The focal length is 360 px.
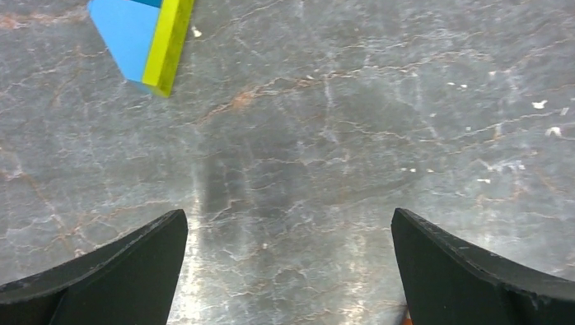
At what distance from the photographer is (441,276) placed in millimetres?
100

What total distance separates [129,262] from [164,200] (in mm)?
155

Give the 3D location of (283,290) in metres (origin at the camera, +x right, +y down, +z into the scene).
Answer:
(-0.003, 0.090, 0.248)

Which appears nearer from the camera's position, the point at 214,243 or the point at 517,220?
the point at 214,243

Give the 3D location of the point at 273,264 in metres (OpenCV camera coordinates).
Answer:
(-0.010, 0.072, 0.249)

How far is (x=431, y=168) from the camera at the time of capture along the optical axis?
265 mm

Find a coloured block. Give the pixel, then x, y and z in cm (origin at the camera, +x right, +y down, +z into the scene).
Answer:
(141,25), at (-8.9, -8.3, 22.0)

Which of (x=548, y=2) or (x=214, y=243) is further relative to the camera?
(x=548, y=2)

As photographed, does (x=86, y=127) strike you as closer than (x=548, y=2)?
Yes

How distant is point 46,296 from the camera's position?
6.5 cm

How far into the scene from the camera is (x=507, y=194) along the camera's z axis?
0.270 meters

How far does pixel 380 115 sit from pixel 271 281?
5.66 inches

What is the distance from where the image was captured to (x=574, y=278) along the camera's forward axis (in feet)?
0.887

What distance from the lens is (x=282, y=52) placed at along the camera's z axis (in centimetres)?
26.0

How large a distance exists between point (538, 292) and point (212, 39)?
241mm

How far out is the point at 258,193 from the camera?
0.825 ft

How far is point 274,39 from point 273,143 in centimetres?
7.5

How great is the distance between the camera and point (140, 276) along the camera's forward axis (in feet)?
0.335
